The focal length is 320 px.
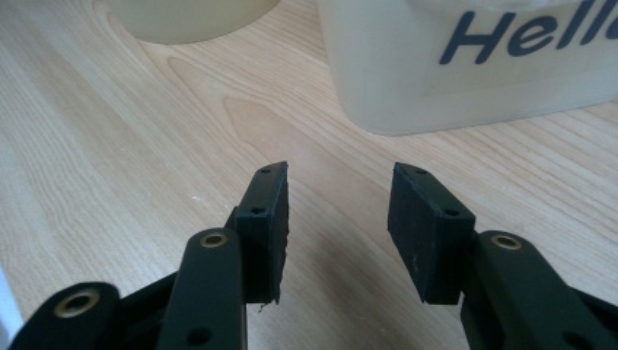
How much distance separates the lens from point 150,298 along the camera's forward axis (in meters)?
0.063

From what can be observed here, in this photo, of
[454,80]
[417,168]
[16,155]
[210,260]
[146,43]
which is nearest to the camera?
[210,260]

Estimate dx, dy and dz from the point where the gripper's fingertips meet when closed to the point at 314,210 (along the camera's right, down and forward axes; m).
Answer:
(-0.006, 0.009, 0.022)

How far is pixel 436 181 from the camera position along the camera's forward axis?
85 millimetres

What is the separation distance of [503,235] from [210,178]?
0.121 m

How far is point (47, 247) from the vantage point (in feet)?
0.463

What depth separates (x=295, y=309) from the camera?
11.4 cm

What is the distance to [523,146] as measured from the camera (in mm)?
138

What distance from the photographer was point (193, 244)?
67 millimetres

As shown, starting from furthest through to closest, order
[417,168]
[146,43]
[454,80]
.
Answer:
[146,43] → [454,80] → [417,168]

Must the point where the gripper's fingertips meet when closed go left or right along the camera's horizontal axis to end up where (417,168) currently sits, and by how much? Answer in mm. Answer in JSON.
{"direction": "right", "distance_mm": 23}

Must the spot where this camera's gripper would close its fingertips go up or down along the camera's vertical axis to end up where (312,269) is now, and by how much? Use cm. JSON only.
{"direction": "down", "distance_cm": 2.9}

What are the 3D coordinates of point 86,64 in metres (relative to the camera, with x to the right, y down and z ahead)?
(-0.149, -0.074, 0.211)

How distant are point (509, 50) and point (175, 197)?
14.6 cm

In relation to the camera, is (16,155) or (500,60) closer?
(500,60)

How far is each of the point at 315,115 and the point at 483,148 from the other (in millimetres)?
79

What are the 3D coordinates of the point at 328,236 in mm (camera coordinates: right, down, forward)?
(8, 25, 127)

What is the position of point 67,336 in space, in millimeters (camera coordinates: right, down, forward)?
(-36, 24, 47)

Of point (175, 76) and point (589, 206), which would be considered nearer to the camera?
point (589, 206)

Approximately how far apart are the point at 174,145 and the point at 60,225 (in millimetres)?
63

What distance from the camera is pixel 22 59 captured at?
0.224 meters

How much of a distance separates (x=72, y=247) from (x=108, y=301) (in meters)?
0.112

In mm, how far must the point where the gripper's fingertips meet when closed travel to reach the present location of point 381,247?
30

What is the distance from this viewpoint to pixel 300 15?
0.210m

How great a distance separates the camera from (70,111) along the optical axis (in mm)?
188

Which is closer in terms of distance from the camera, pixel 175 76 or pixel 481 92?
pixel 481 92

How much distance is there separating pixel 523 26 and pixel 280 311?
12.6 cm
